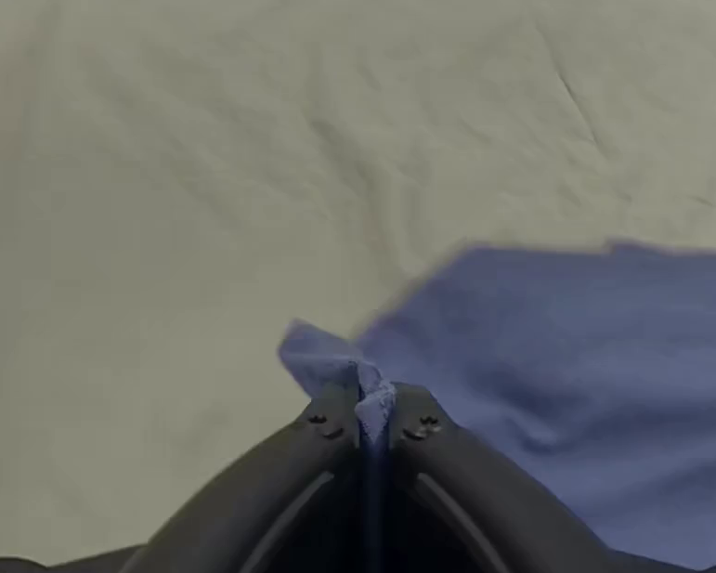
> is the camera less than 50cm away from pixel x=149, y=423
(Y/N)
Y
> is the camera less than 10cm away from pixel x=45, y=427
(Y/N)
N
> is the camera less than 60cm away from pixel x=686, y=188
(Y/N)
Y
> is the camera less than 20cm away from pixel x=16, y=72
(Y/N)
N
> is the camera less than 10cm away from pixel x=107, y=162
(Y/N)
N
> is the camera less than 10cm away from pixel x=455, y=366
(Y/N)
N
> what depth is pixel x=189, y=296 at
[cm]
Looks like 26.6cm.
